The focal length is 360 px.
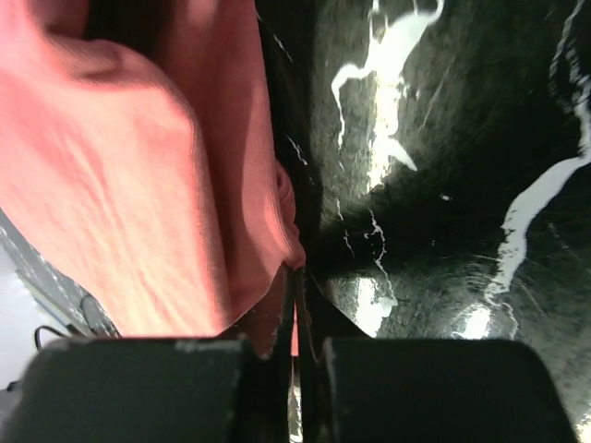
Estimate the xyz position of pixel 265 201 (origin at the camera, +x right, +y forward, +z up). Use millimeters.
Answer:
(-11, 123, 8)

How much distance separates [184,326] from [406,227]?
0.115 metres

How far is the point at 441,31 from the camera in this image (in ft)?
0.256

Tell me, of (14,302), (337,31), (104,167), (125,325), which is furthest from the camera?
(14,302)

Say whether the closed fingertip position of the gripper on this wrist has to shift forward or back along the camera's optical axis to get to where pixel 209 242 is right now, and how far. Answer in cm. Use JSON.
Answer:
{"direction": "back", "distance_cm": 2.0}

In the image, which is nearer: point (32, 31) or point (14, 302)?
point (32, 31)

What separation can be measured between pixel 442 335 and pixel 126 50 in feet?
0.450

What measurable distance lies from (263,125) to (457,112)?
0.056m

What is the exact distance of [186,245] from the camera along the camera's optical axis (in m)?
0.136

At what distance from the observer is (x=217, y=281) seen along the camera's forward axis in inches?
5.41

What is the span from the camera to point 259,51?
104 mm

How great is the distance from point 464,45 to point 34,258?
0.629 meters

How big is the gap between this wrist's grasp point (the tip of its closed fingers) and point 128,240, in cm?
8.2

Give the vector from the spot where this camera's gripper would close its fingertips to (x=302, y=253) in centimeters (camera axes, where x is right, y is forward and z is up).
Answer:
(0.3, -1.5, 0.9)

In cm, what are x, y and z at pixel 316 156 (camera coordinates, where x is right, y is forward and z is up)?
(0.5, 11.7, 2.2)

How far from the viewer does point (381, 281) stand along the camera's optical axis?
5.07 inches

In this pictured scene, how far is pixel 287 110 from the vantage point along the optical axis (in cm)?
11.4

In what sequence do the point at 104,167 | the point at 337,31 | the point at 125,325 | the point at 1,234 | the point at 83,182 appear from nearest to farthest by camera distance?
the point at 337,31, the point at 104,167, the point at 83,182, the point at 125,325, the point at 1,234

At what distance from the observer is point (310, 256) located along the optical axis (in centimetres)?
14.5

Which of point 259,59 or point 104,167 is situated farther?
point 104,167

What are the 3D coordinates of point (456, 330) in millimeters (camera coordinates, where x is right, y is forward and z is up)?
(53, 120, -35)

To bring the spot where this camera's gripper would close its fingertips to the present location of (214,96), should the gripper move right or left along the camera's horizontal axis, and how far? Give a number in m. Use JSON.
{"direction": "left", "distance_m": 0.025}

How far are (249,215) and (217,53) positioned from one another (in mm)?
53

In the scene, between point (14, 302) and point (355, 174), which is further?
point (14, 302)

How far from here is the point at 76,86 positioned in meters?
0.117

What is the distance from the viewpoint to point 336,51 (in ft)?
0.309
